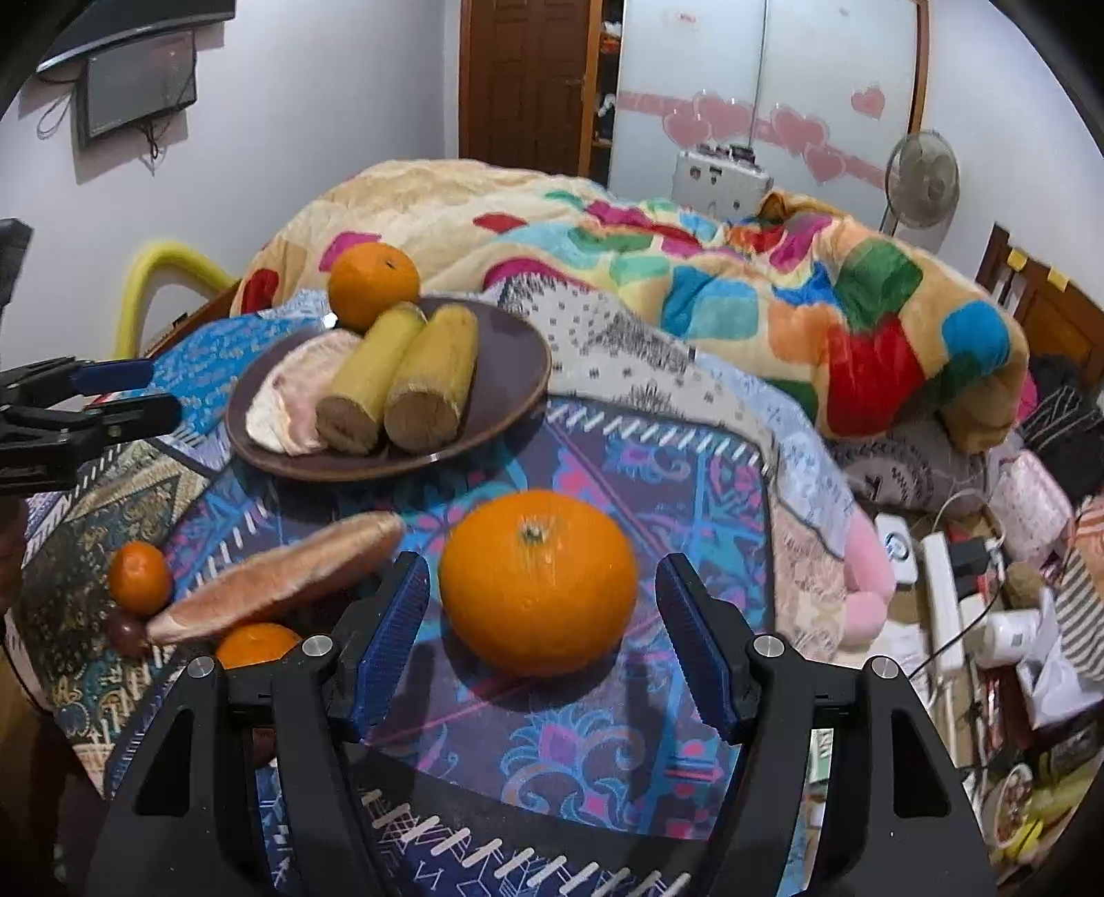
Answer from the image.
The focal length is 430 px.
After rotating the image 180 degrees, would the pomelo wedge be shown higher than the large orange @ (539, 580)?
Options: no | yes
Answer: no
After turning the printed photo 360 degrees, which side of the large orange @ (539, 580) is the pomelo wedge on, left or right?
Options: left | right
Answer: left
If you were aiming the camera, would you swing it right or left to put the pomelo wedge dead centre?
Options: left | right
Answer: left
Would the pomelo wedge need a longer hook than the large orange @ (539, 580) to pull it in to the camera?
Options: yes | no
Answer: yes
